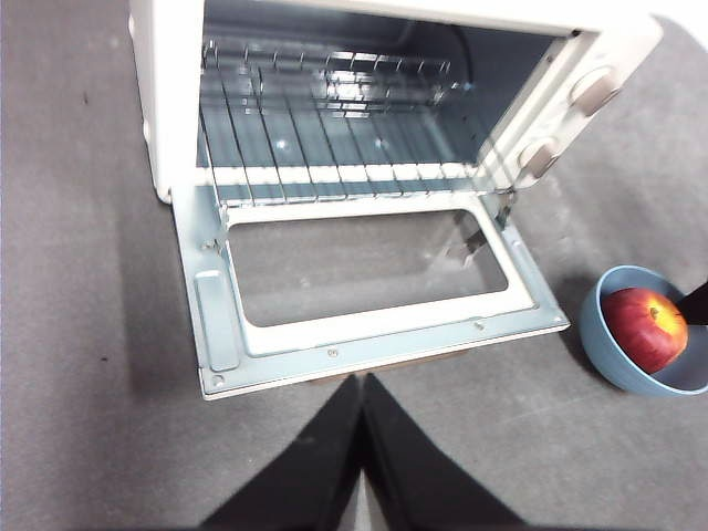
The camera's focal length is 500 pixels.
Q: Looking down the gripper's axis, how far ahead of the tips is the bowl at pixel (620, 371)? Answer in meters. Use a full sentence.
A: The axial distance from the jaws to the bowl at pixel (620, 371) is 0.254 m.
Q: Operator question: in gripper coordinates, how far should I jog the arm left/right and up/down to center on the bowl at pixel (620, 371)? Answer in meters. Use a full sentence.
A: To line the gripper up with the bowl at pixel (620, 371) in its own frame, it should move 0.211 m to the right and 0.155 m down.
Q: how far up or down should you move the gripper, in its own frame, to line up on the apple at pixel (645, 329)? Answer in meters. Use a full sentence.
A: In the gripper frame, the vertical correction needed to align with the apple at pixel (645, 329) is 0.122 m down.
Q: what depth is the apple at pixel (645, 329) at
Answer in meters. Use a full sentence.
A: Relative to the camera, the apple at pixel (645, 329) sits at a depth of 0.414 m.
